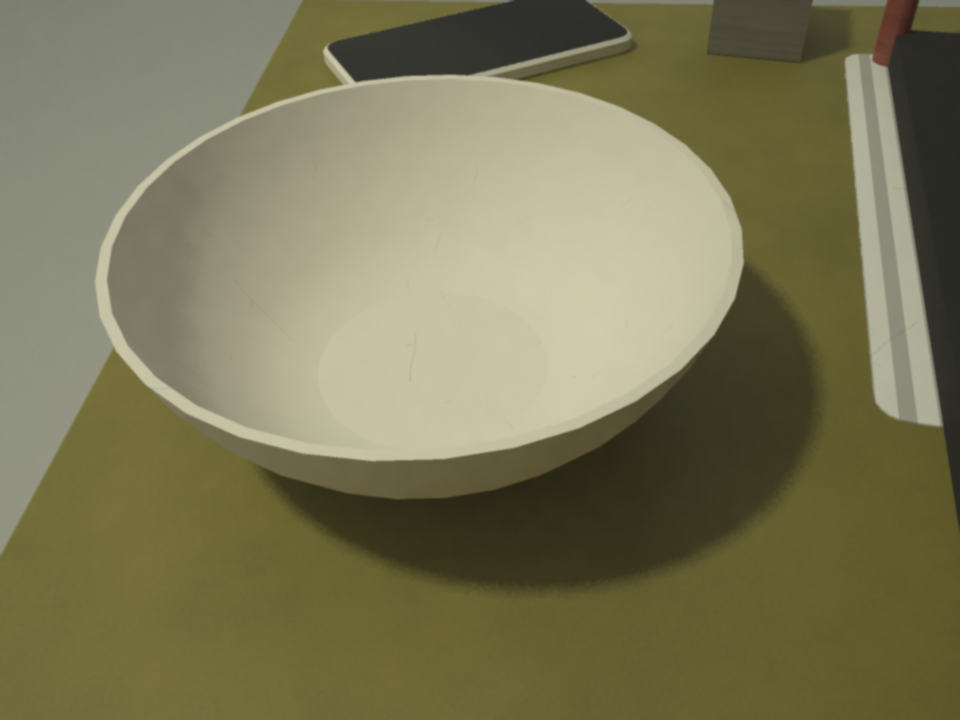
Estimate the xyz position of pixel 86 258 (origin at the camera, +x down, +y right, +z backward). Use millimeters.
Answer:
(-176, -681, -1675)

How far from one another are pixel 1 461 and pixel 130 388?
3.838 feet

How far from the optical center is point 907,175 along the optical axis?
38.2 cm

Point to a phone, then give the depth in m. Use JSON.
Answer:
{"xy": [483, 43], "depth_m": 0.467}

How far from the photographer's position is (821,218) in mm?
368

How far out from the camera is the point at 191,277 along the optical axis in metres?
0.298

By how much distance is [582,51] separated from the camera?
46.1 cm

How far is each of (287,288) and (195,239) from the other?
1.38 inches

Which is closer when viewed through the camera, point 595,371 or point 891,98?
point 595,371

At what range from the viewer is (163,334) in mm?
273

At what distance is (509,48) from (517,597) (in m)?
0.300

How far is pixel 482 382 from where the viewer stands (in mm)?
302

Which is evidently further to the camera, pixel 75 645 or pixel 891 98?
pixel 891 98

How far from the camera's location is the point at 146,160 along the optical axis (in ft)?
6.258

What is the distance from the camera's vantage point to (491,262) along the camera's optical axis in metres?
0.340

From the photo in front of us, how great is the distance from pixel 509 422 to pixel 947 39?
0.989 feet

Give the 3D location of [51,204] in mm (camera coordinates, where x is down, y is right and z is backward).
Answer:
(-290, -798, -1801)

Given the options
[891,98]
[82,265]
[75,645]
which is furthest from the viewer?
[82,265]
